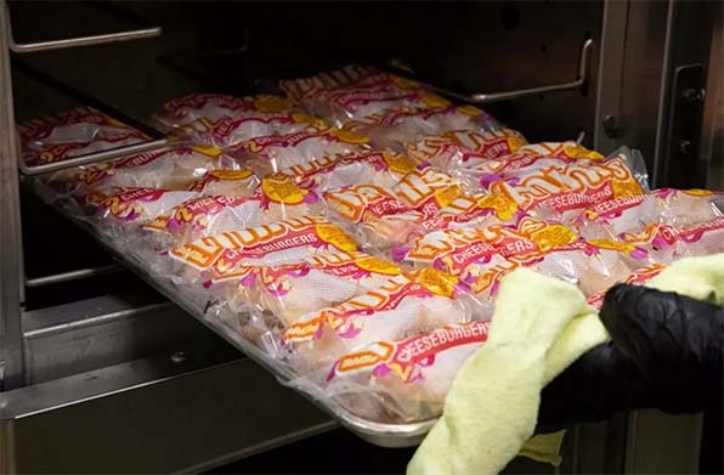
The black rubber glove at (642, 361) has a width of 0.1 m.
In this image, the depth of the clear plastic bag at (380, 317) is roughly 1.6 m.
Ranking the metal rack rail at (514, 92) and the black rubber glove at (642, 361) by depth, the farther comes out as the metal rack rail.
